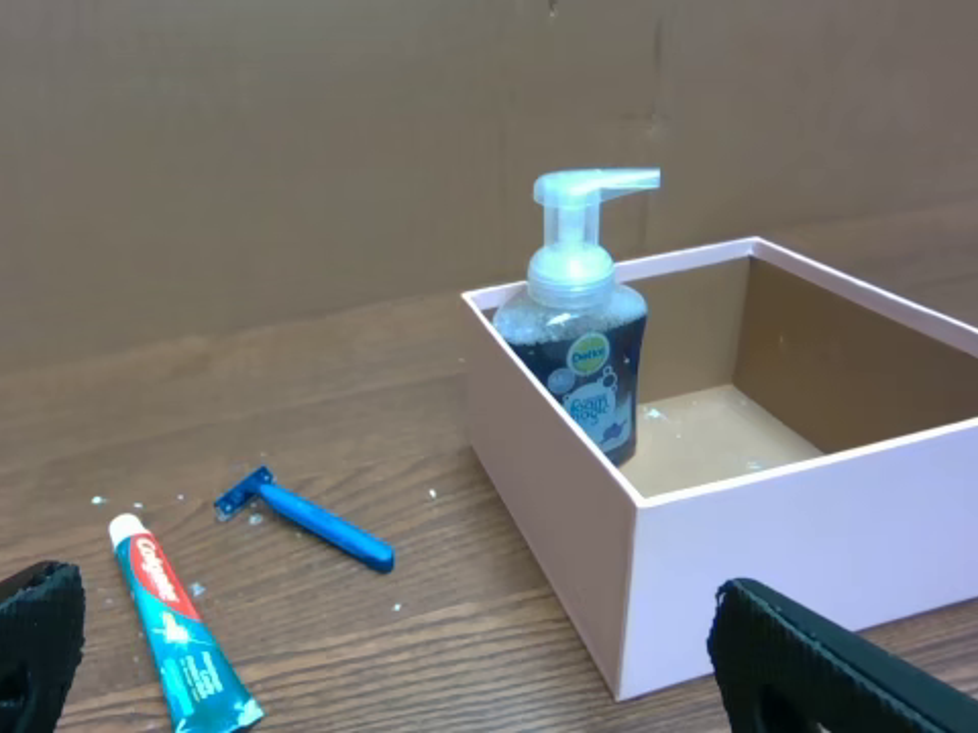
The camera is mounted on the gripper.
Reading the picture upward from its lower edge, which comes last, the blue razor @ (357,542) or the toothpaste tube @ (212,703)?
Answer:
The blue razor
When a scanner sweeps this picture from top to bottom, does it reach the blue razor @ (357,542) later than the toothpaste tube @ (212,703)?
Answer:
No
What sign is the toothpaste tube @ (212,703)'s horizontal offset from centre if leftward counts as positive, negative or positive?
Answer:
Positive
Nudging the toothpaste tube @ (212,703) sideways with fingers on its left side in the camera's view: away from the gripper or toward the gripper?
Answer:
Toward the gripper
